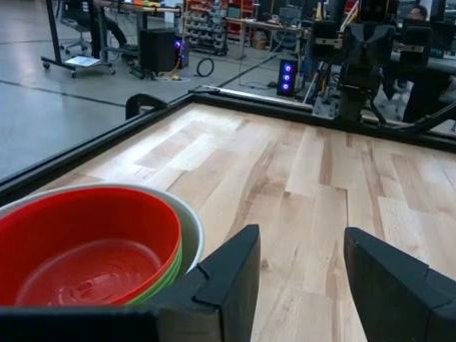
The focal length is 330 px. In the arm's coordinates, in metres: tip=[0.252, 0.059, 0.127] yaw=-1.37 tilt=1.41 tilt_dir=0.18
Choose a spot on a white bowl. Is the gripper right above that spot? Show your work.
White bowl: at (193, 239)
Spot straight below the gripper: below the image
Error right in the image ≈ -0.055 m
Error up in the image ≈ 0.094 m
Image right, in the arm's axes = (cos(yaw), sin(yaw)) = (cos(-1.37), sin(-1.37)) = (0.199, -0.980)
Image up, in the arm's axes = (-sin(yaw), cos(yaw)) = (0.980, 0.199)
Move = error right × image right + error up × image up = -0.055 × (0.199, -0.980) + 0.094 × (0.980, 0.199) = (0.081, 0.073) m
New position = tip + move = (0.252, 0.059) + (0.081, 0.073) = (0.333, 0.132) m
Distance to move = √(0.081² + 0.073²) = 0.109 m
Lined up (within 0.02 m)? 0.109 ≥ 0.02, so no
